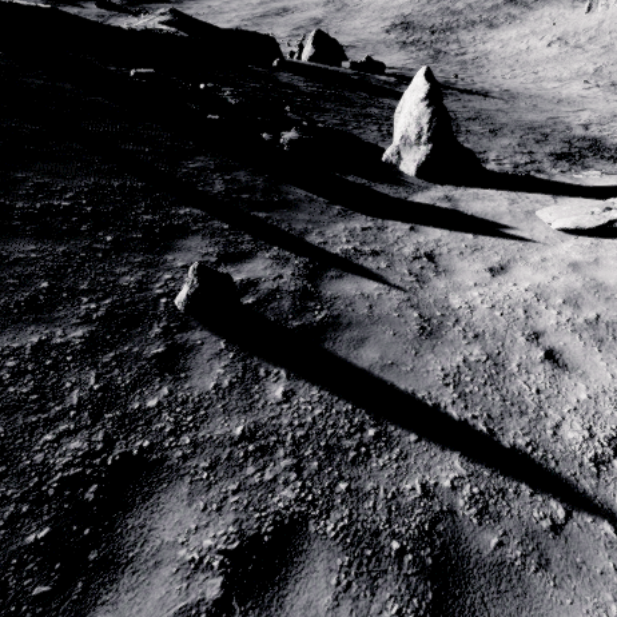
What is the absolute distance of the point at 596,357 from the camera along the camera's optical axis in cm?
491

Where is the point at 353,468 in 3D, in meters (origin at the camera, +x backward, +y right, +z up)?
(-3.22, 0.34, -1.23)

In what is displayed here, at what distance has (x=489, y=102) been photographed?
3190cm

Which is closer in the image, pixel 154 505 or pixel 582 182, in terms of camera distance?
pixel 154 505

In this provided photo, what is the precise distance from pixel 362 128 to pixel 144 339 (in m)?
15.7

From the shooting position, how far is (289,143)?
1197 centimetres

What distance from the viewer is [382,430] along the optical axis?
11.9 ft

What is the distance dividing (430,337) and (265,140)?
29.5 ft

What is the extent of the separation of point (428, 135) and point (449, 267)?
22.6ft

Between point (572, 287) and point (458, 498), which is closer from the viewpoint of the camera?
point (458, 498)

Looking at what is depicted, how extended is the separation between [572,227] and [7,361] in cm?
916

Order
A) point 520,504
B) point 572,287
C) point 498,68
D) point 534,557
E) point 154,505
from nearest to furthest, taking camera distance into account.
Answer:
point 154,505
point 534,557
point 520,504
point 572,287
point 498,68

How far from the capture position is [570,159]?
783 inches

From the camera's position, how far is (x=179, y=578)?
7.59 feet

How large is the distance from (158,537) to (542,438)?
336cm

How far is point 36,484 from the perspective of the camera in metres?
2.57

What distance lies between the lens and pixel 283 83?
2248 cm

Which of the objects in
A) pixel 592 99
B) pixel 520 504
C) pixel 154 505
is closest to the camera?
pixel 154 505

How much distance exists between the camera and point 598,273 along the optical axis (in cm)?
662

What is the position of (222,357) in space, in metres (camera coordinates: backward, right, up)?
(-4.01, -0.82, -0.47)

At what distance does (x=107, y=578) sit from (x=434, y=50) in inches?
3290

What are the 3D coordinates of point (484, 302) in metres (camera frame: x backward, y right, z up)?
(-5.91, 2.37, 0.07)

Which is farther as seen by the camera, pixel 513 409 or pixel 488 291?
pixel 488 291
